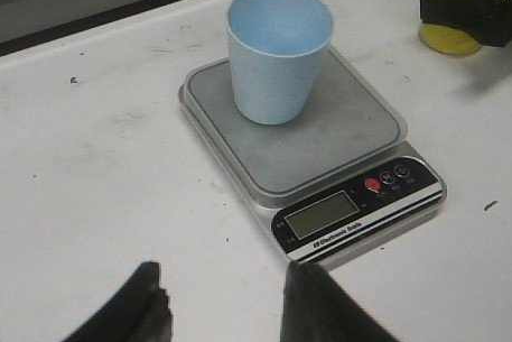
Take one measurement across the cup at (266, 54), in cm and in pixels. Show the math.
Real span: about 6.7 cm
Edge pixels: (229, 54), (325, 54)
Span in pixels = 325 - 229 = 96 px
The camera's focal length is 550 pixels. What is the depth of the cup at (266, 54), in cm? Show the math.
Depth = focal length * real span / span in pixels = 550 * 6.7 / 96 = 38.4 cm
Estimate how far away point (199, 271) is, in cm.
39.7
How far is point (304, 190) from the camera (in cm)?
40.7
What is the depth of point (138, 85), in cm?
50.6
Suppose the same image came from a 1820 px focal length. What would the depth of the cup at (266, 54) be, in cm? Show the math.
Depth = focal length * real span / span in pixels = 1820 * 6.7 / 96 = 127.0 cm
